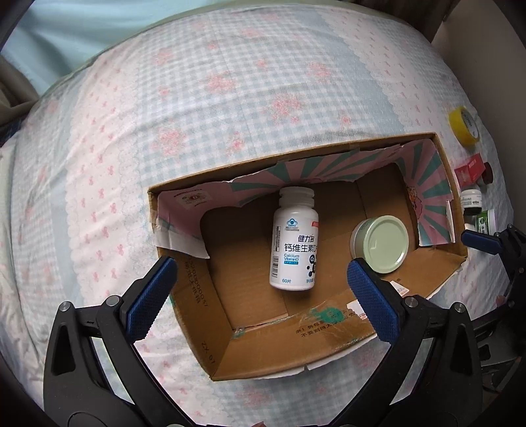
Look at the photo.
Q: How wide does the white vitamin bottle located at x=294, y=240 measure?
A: approx. 5 centimeters
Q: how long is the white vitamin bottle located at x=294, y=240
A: approx. 10 centimeters
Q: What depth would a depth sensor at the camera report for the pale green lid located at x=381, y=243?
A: approx. 20 centimeters
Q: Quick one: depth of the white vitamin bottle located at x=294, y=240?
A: approx. 19 centimeters
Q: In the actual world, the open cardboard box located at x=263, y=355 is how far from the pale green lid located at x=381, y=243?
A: approx. 17 centimeters
